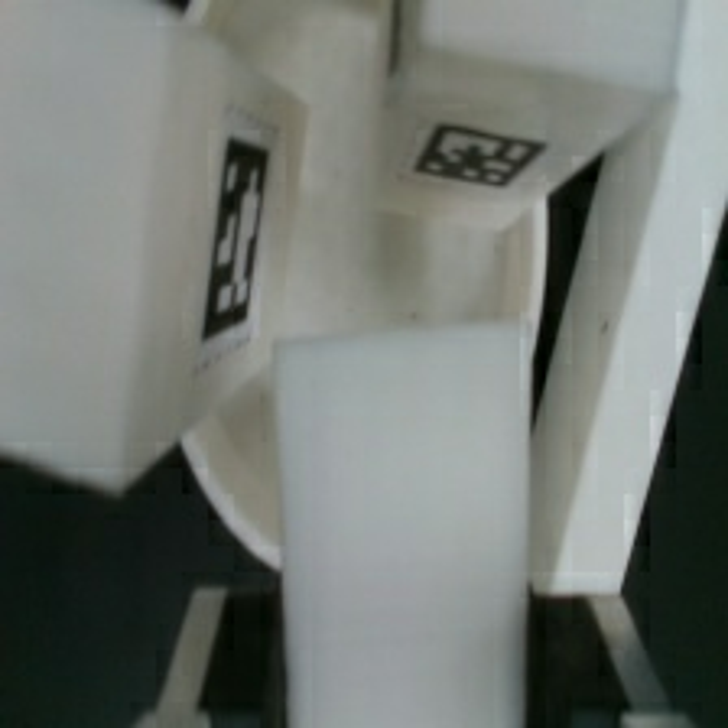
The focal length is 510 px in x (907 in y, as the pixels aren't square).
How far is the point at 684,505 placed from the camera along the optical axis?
0.596 ft

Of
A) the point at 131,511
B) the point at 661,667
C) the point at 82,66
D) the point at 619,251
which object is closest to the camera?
the point at 82,66

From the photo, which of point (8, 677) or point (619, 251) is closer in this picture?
point (619, 251)

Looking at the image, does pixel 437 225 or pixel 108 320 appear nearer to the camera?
pixel 108 320

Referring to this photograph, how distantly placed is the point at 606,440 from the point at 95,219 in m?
0.13

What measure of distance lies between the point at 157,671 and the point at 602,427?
147 millimetres

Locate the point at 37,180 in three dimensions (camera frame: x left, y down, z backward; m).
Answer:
(0.043, -0.013, -0.066)

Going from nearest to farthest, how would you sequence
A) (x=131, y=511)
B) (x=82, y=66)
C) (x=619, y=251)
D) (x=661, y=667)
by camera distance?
1. (x=82, y=66)
2. (x=619, y=251)
3. (x=131, y=511)
4. (x=661, y=667)

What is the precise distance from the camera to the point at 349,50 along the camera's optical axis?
5.71 inches

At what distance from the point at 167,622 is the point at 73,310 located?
0.391ft

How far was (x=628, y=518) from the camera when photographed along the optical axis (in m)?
0.14

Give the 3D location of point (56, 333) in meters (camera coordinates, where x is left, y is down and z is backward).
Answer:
(0.041, -0.002, -0.068)

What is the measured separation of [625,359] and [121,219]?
12.4 centimetres

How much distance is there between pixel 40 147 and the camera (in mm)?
65

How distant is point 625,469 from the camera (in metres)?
0.14

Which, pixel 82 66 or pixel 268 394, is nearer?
pixel 82 66

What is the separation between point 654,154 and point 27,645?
0.680 feet

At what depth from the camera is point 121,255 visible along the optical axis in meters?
0.07

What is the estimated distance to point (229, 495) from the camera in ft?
0.46

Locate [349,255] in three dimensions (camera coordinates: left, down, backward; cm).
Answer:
(0.6, -1.7, -15.2)

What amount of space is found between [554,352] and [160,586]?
136mm

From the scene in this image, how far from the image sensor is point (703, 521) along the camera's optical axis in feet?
0.60

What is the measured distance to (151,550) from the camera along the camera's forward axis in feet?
0.55
